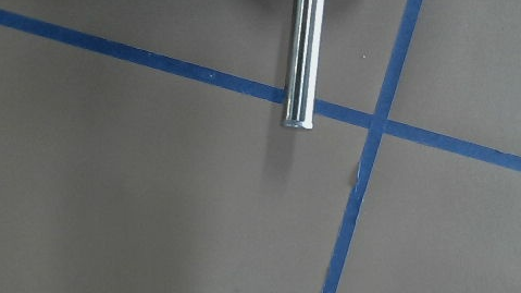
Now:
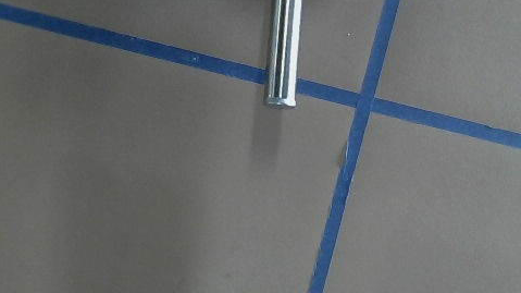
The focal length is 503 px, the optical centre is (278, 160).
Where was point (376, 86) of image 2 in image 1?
[390, 108]
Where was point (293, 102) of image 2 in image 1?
[310, 125]
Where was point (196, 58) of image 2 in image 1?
[212, 75]
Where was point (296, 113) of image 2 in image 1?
[310, 133]
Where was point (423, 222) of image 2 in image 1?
[432, 244]
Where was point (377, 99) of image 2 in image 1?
[390, 121]
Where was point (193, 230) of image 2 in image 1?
[203, 245]
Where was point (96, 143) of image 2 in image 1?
[110, 156]
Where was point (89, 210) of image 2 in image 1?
[101, 223]
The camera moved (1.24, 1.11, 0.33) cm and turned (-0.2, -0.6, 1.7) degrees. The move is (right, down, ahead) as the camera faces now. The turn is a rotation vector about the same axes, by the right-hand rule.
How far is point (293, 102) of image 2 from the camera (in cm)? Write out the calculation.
Match in image 1: (310, 125)
Lens distortion: small
With the camera's turn undone = (310, 125) rotated by (0.2, 0.6, -1.7) degrees = (314, 122)
Shift in x = 314 − 293 = 21 px
Pixels from centre = 314 − 278 = 36 px
Depth = (focal length × move right − pixels from centre × move ahead) ÷ shift = (503 × 1.24 − 36 × 0.33) ÷ 21 = (623.72 − 11.88) ÷ 21 = 611.84 ÷ 21 = 29.1 cm
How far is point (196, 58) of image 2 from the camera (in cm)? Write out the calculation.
Match in image 1: (212, 75)
Lens distortion: small
With the camera's turn undone = (212, 75) rotated by (0.2, 0.6, -1.7) degrees = (215, 75)
Shift in x = 215 − 196 = 19 px
Pixels from centre = 215 − 278 = -63 px
Depth = (focal length × move right − pixels from centre × move ahead) ÷ shift = (503 × 1.24 − (-63) × 0.33) ÷ 19 = (623.72 − (-20.79)) ÷ 19 = 644.51 ÷ 19 = 33.9 cm
